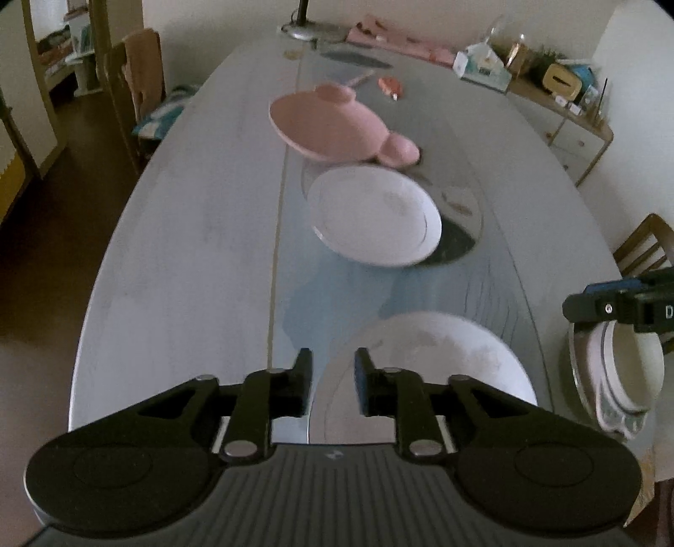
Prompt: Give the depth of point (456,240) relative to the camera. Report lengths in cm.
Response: 35.9 cm

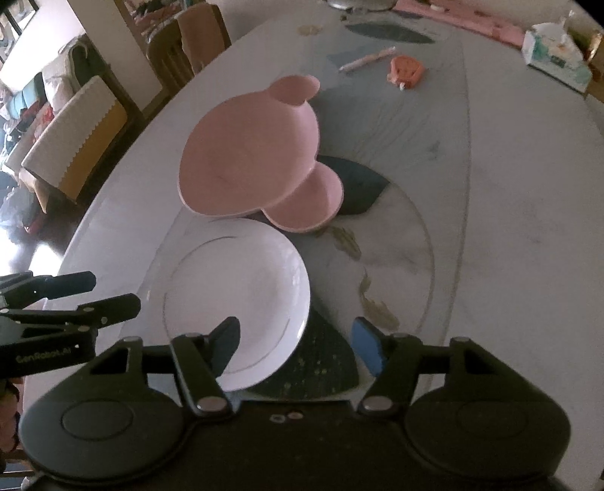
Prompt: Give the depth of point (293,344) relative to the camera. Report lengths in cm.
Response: 20.8 cm

